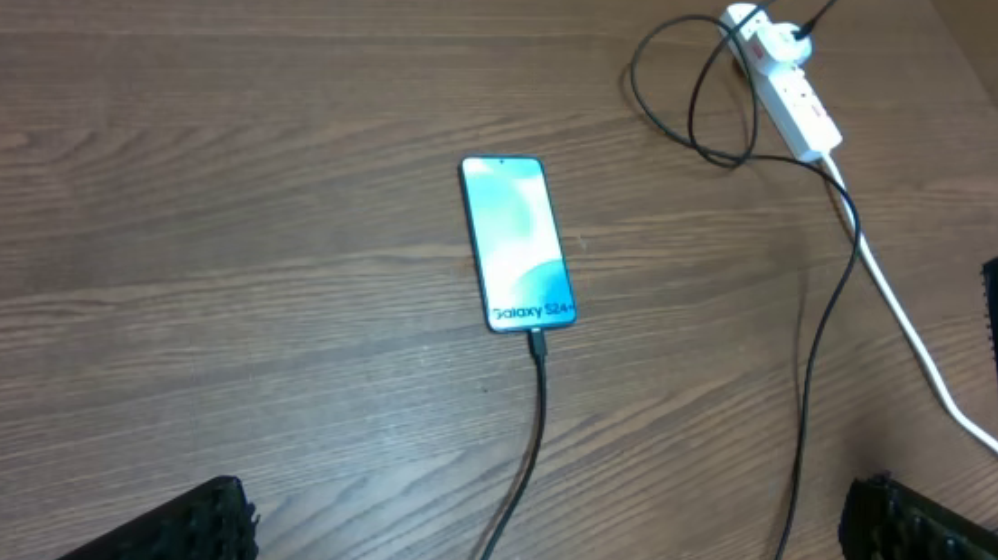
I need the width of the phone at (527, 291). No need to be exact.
7 cm
